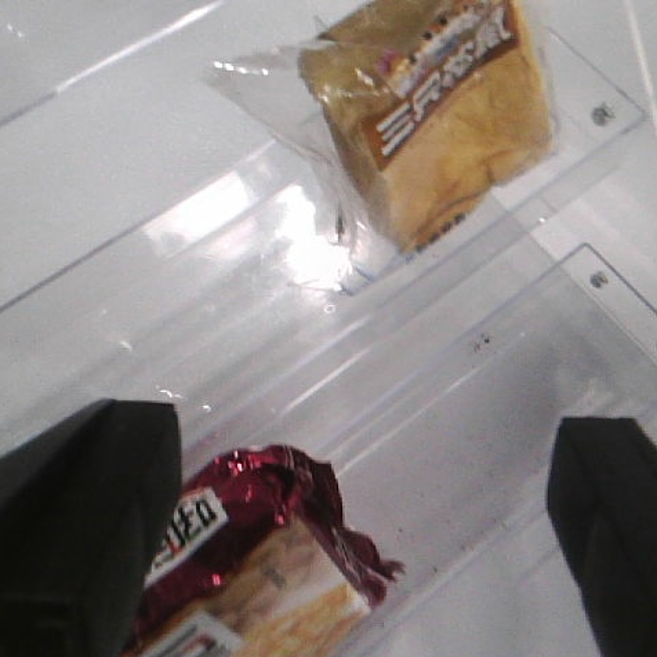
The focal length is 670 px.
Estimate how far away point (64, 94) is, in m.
0.427
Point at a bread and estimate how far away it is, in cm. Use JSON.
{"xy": [429, 90], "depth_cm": 20.6}
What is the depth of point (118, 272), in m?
0.375
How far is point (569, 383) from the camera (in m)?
0.344
